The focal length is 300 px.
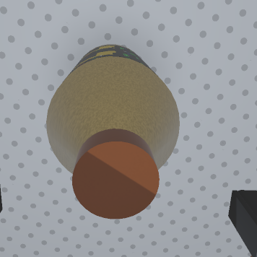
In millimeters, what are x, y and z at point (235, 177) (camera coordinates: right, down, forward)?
(113, 52, 325)

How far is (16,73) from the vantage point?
27.6cm

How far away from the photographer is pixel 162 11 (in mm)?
267

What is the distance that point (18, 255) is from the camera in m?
0.34

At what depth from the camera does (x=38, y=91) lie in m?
0.28

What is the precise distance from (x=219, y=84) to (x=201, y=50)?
0.04m

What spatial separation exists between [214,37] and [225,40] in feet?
0.03

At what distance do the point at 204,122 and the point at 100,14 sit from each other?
0.464ft

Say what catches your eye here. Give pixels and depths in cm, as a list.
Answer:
- bottle [113, 155]: 10.1 cm

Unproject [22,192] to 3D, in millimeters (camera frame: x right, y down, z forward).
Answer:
(-112, 67, 315)

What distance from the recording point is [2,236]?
1.087 ft

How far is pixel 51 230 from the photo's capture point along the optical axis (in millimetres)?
333

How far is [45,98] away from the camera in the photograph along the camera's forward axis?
28.5 cm

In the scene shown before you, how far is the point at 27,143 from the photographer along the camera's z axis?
0.30 m
